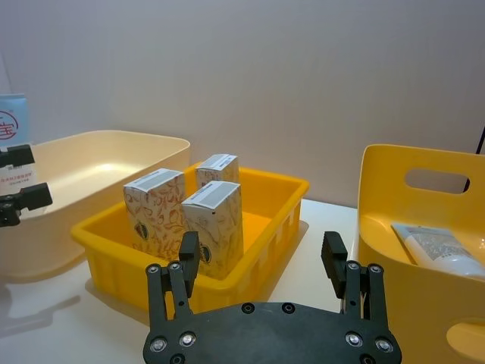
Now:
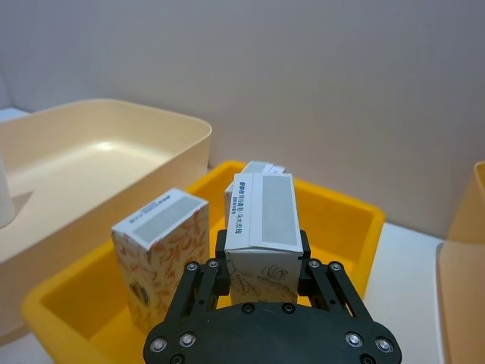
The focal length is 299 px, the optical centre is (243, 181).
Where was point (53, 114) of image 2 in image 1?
[66, 141]
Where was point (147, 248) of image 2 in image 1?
[146, 191]
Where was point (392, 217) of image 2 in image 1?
[330, 198]
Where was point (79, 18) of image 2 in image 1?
[86, 71]
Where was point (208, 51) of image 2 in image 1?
[184, 87]
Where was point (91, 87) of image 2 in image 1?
[94, 122]
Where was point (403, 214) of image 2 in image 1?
[337, 195]
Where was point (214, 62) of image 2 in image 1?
[189, 95]
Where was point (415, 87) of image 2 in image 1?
[326, 100]
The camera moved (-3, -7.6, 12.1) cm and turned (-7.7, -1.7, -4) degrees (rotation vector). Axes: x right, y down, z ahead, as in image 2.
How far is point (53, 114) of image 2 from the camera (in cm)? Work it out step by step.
Same point in image 1: (66, 141)
Lens distortion: small
Without the rotation = (66, 141) rotated by (7.7, 1.7, 4) degrees = (77, 88)
Shift in y = 88 - 114 = -26 px
Pixels from centre = 88 - 181 = -93 px
Depth = (focal length * move down - pixels from centre * move ahead) / shift = (299 * (-7.6) - (-93) * 12.1) / (-26) = (-2272.4 - (-1125.3)) / (-26) = -1147.1 / (-26) = 44.1 cm
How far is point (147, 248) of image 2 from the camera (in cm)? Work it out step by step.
Same point in image 1: (146, 191)
Lens distortion: small
Without the rotation = (146, 191) rotated by (7.7, 1.7, 4) degrees = (156, 144)
Shift in y = 144 - 248 = -104 px
Pixels from centre = 144 - 181 = -37 px
Depth = (focal length * move down - pixels from centre * move ahead) / shift = (299 * (-7.6) - (-37) * 12.1) / (-104) = (-2272.4 - (-447.7)) / (-104) = -1824.7 / (-104) = 17.5 cm
